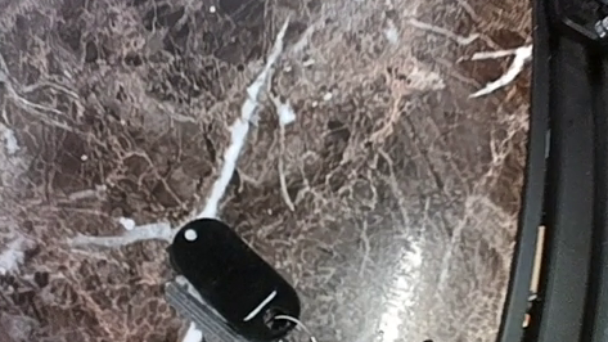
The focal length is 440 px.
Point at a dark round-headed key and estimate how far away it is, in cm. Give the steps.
Position in the image: (246, 289)
Edges: (209, 305), (258, 255)
Apparent size = sqrt((258 - 209)**2 + (305 - 255)**2) = 70 px
Real size ~ 2.2 cm
Distance from the camera = focal length * real size / apparent size = 440 * 2.2 / 70 = 13.8 cm
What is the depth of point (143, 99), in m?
0.160
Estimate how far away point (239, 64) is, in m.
0.173
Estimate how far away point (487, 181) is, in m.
0.164
